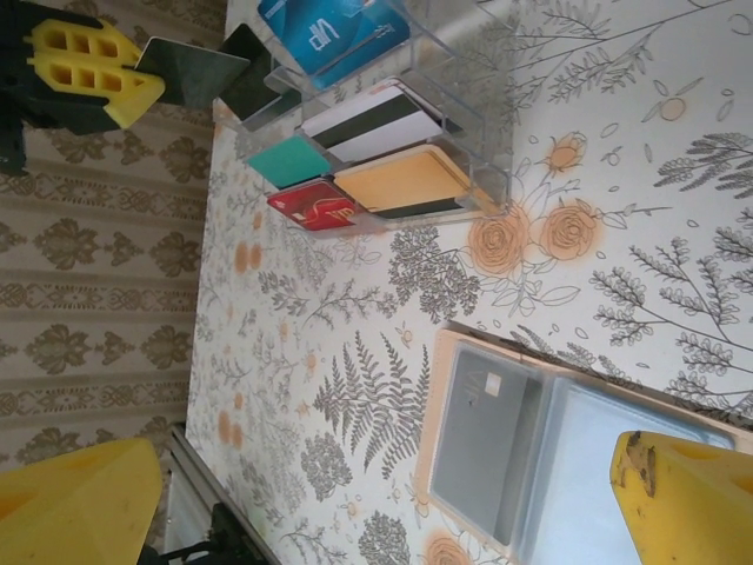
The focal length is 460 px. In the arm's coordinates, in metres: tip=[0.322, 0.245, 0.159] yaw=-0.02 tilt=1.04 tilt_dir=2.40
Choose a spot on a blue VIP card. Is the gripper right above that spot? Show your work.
Blue VIP card: pixel (333, 38)
Spot straight below the gripper: (668, 405)
Offset right in the picture ≈ -0.104 m
Offset up in the picture ≈ 0.186 m
Picture right, in the arm's axes = (cos(yaw), sin(yaw)) = (cos(-0.02), sin(-0.02)) = (1.000, -0.020)
Picture up, in the arm's axes = (-sin(yaw), cos(yaw)) = (0.020, 1.000)
Move = offset right · picture right + offset up · picture up = -0.104 · (1.000, -0.020) + 0.186 · (0.020, 1.000) = (-0.100, 0.188) m
Goal = tip + move = (0.322, 0.245) + (-0.100, 0.188) = (0.222, 0.433) m
Length of the move = √((-0.100)² + 0.188²) = 0.213 m
Lined up (within 0.02 m)? 0.213 ≥ 0.02, so no
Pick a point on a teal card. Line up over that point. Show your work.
Teal card: pixel (288, 164)
Spot straight below the gripper: (668, 405)
Offset right in the picture ≈ -0.204 m
Offset up in the picture ≈ 0.160 m
Picture right, in the arm's axes = (cos(yaw), sin(yaw)) = (cos(-0.02), sin(-0.02)) = (1.000, -0.020)
Picture up, in the arm's axes = (-sin(yaw), cos(yaw)) = (0.020, 1.000)
Move = offset right · picture right + offset up · picture up = -0.204 · (1.000, -0.020) + 0.160 · (0.020, 1.000) = (-0.201, 0.164) m
Goal = tip + move = (0.322, 0.245) + (-0.201, 0.164) = (0.121, 0.409) m
Length of the move = √((-0.201)² + 0.164²) = 0.259 m
Lined up to begin with (within 0.02 m)? 0.259 ≥ 0.02, so no
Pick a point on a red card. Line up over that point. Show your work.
Red card: pixel (314, 205)
Spot straight below the gripper: (668, 405)
Offset right in the picture ≈ -0.203 m
Offset up in the picture ≈ 0.132 m
Picture right, in the arm's axes = (cos(yaw), sin(yaw)) = (cos(-0.02), sin(-0.02)) = (1.000, -0.020)
Picture up, in the arm's axes = (-sin(yaw), cos(yaw)) = (0.020, 1.000)
Move = offset right · picture right + offset up · picture up = -0.203 · (1.000, -0.020) + 0.132 · (0.020, 1.000) = (-0.200, 0.136) m
Goal = tip + move = (0.322, 0.245) + (-0.200, 0.136) = (0.122, 0.381) m
Length of the move = √((-0.200)² + 0.136²) = 0.242 m
Lined up to begin with (within 0.02 m)? 0.242 ≥ 0.02, so no
